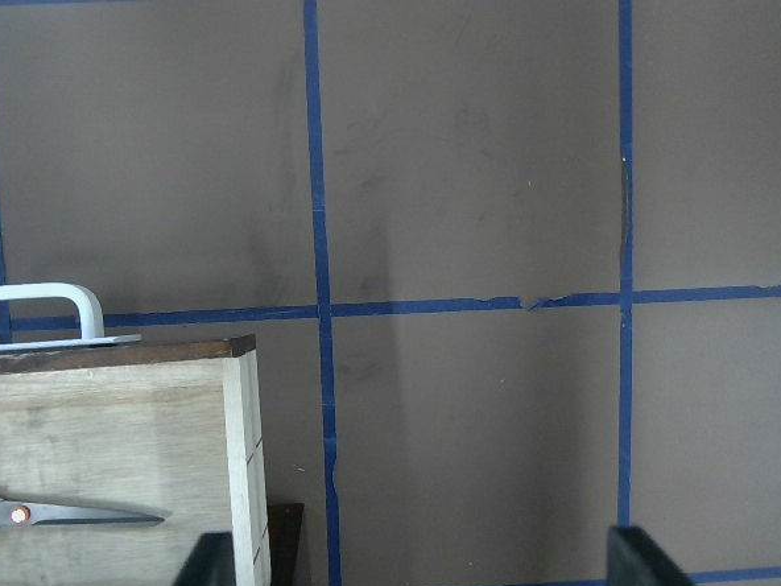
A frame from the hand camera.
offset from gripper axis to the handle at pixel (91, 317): left: 16 centimetres; up: 4 centimetres
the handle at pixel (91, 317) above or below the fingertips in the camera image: above
